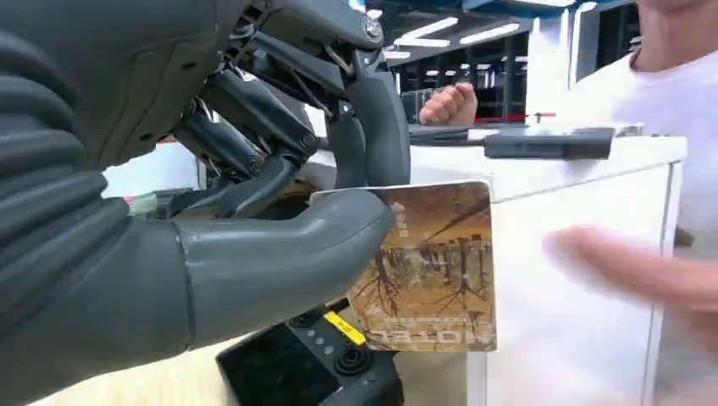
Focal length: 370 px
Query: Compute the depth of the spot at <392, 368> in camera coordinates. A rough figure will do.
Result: 13 in
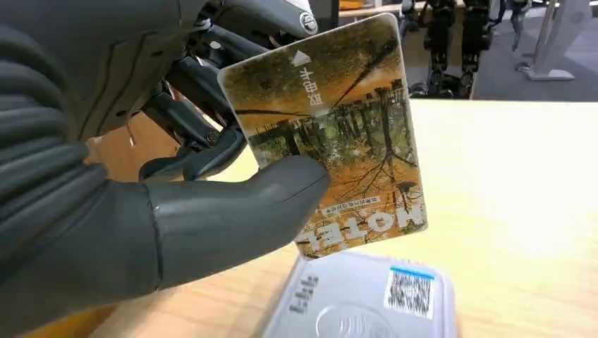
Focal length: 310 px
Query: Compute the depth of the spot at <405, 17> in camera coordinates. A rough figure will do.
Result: 78 in
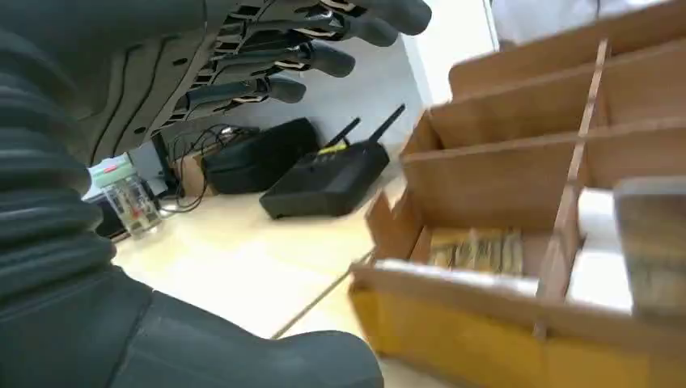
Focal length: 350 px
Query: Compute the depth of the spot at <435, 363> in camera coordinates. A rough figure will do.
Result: 7 in
